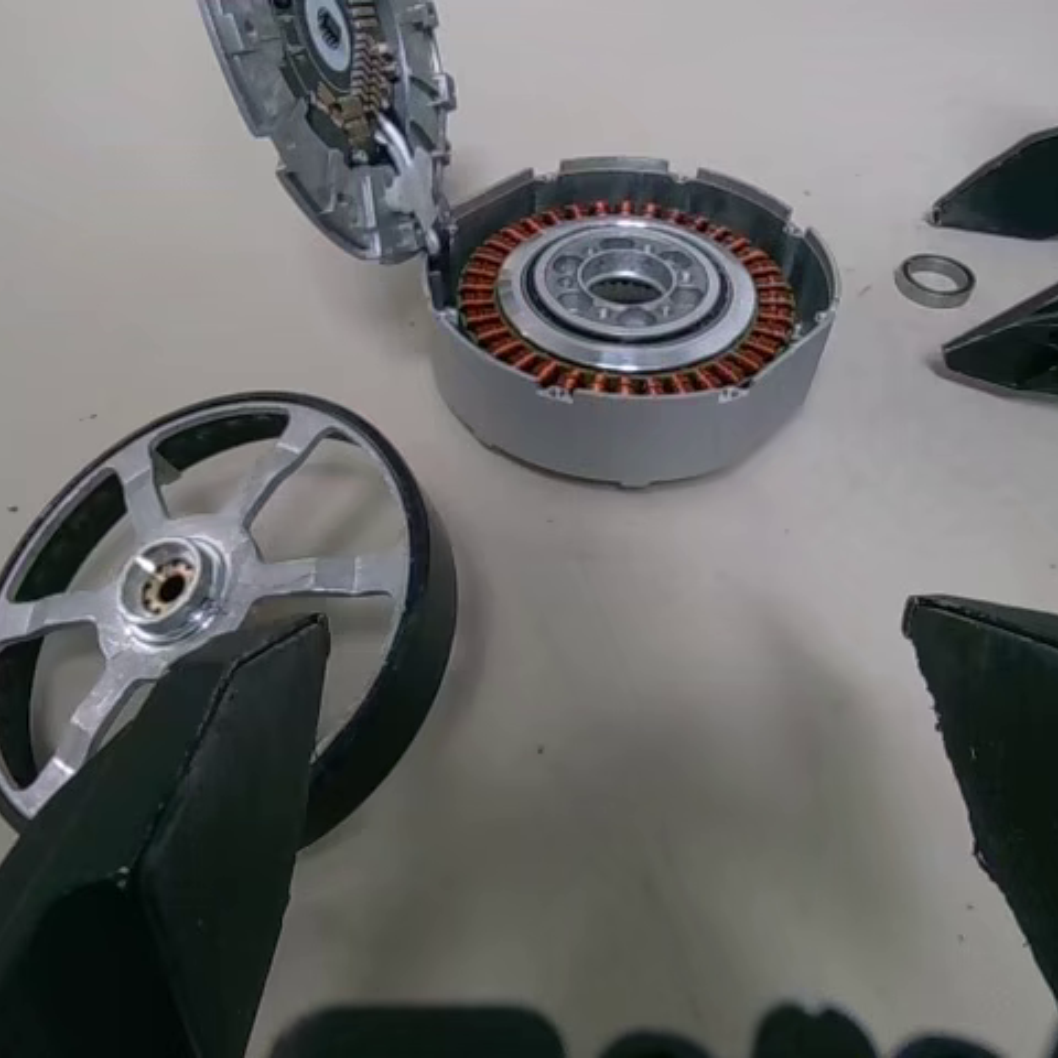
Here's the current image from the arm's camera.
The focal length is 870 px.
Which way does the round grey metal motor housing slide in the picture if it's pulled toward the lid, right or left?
left
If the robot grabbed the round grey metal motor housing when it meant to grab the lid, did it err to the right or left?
right
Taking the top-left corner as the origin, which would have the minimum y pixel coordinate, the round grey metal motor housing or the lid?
the lid
